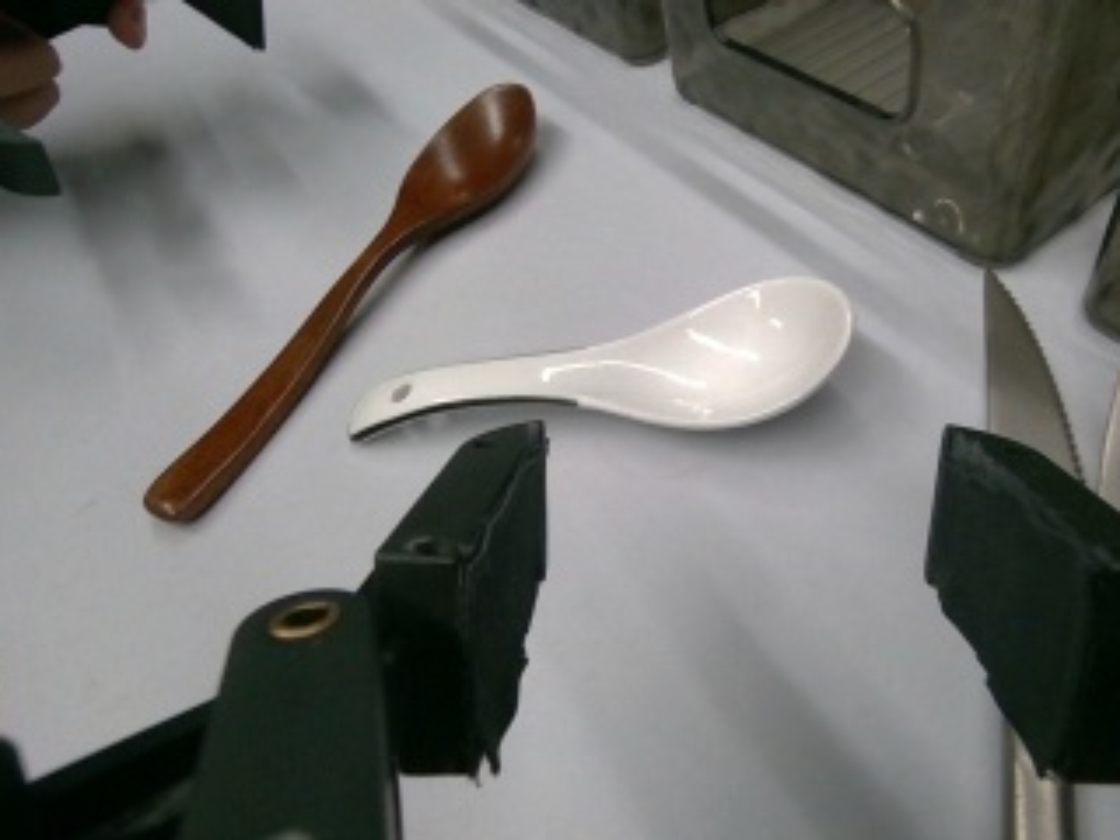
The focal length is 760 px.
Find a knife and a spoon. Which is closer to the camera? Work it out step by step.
Knife: at (1023, 411), depth ≈ 17.4 cm
Spoon: at (467, 166), depth ≈ 25.4 cm
Comparison: 17.4 < 25.4
Closer to the camera: knife
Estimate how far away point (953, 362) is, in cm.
18.8
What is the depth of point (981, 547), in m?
0.09
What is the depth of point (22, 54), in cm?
26.8
